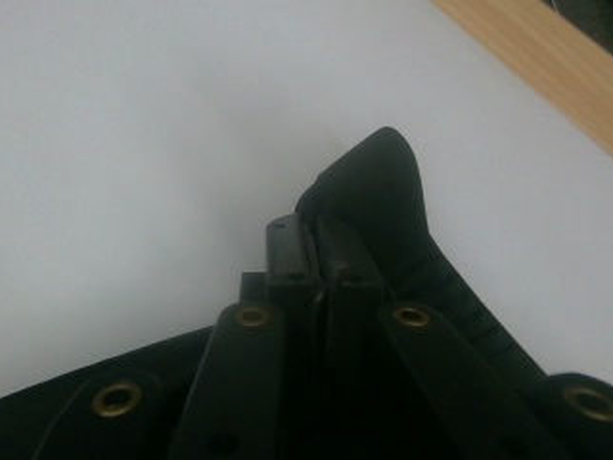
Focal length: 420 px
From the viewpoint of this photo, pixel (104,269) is 13.5 centimetres away.
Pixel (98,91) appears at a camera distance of 16.5 centimetres.
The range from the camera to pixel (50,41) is 17.1 centimetres.
